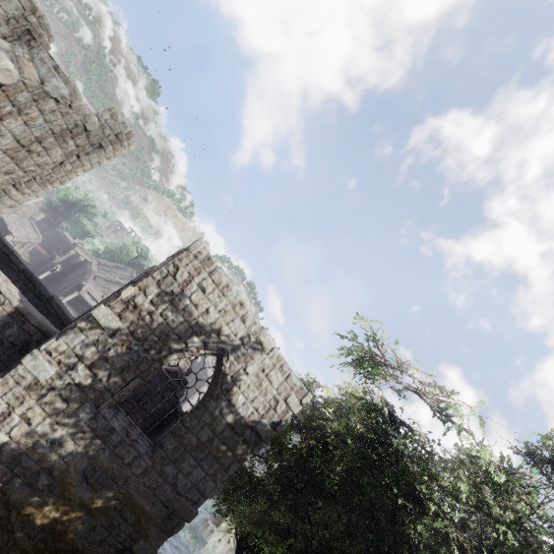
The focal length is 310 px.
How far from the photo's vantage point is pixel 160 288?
8166 millimetres

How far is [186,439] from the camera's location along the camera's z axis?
332 inches

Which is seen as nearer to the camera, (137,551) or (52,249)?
(137,551)

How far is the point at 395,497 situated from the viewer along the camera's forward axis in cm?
681

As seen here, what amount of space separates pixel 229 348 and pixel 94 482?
4542 millimetres

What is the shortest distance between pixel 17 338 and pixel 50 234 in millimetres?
56813

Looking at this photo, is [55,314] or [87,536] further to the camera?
[55,314]

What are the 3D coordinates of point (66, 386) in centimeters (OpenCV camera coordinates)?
(-503, 261, 725)

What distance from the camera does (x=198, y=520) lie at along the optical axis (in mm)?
29157

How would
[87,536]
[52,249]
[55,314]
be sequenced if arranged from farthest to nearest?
[52,249]
[55,314]
[87,536]

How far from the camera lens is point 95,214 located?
48616mm

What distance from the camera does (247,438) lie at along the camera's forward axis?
918cm

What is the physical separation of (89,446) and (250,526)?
437 cm

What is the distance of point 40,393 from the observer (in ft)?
23.1

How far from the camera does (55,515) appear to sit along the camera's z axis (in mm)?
7142

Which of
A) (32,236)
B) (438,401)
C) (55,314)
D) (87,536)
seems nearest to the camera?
(438,401)

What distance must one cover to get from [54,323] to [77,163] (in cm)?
596

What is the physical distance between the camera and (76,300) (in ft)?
99.6

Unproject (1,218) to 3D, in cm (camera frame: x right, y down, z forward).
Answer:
(-2616, -547, 2854)

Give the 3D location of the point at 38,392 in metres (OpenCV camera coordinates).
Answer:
(-5.52, 2.67, 7.02)

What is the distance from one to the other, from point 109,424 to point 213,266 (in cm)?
476

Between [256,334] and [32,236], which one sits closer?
[256,334]

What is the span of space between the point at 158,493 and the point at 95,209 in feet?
166
